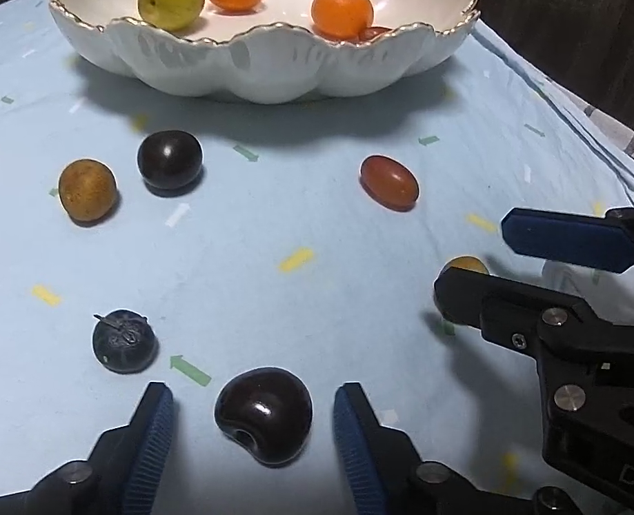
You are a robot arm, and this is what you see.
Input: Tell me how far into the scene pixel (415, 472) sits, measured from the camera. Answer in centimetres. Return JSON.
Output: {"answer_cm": 7.6}
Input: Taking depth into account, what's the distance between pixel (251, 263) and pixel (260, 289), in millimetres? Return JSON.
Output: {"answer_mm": 12}
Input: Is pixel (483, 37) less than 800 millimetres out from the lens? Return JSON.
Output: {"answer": true}
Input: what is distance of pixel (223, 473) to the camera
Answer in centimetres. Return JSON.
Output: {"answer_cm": 11.2}
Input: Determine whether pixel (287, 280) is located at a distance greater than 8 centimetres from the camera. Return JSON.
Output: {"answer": true}
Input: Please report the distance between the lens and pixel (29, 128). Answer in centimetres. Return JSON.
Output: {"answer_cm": 19.5}
